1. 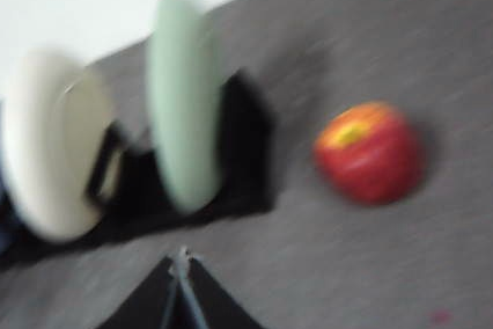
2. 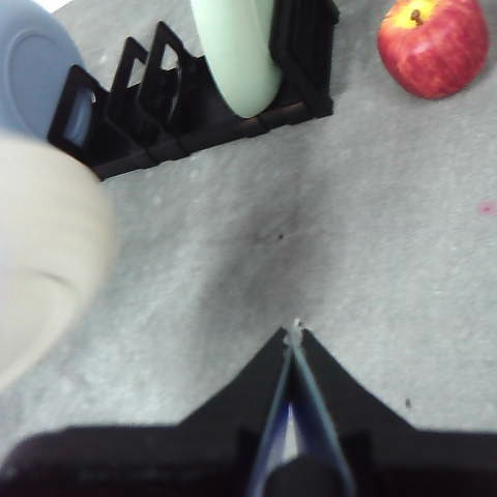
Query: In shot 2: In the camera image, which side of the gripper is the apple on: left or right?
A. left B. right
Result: B
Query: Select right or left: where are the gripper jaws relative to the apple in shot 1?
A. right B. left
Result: B
